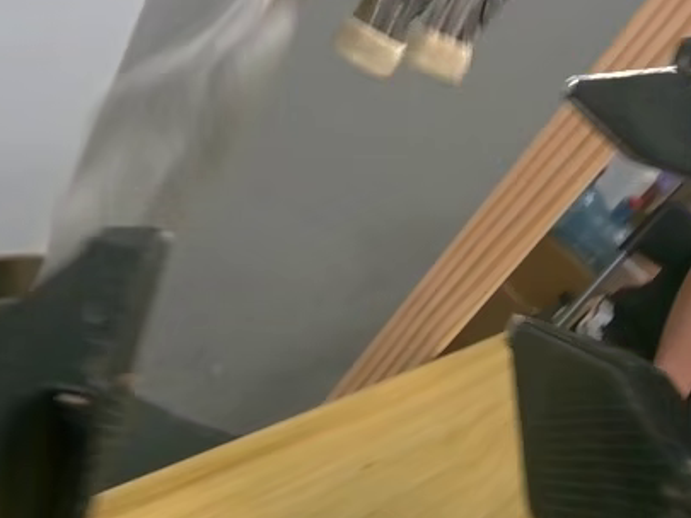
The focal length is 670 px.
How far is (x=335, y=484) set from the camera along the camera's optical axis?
1.128ft

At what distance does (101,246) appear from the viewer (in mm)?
85

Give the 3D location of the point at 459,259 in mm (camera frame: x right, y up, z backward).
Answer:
(105, -1, -633)

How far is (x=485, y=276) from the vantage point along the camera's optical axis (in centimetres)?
59.6

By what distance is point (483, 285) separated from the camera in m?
0.597

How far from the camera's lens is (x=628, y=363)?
8.5 cm

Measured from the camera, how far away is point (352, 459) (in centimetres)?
36.4

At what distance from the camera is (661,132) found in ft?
0.591

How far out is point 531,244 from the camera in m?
0.545

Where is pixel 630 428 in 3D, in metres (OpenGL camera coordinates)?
(0.032, -0.019, -0.077)

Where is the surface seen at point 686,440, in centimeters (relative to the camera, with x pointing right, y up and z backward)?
(3.6, -1.9, -7.3)

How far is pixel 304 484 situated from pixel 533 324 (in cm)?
25.7

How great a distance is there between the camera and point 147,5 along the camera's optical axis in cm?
97.3
